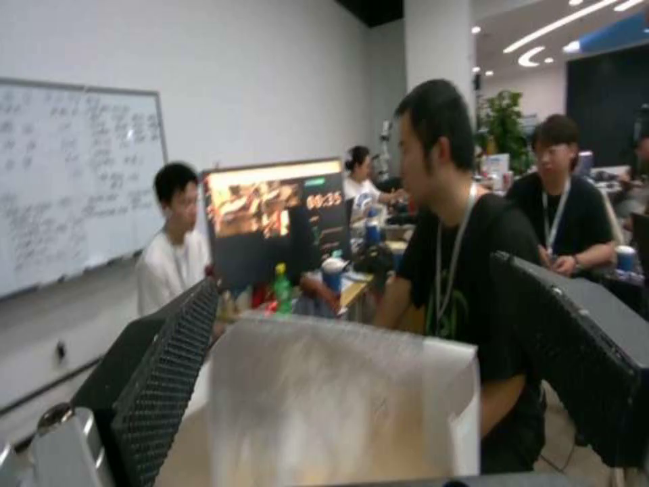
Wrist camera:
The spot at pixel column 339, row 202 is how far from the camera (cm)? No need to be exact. ~146 cm
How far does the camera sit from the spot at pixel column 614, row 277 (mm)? ~1896 mm
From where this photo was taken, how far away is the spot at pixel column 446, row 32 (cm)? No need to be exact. ~452 cm
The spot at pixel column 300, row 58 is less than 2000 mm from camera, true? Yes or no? no
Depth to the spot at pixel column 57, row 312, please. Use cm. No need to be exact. ~210 cm
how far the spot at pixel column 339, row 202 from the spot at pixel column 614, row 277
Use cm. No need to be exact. ~170 cm
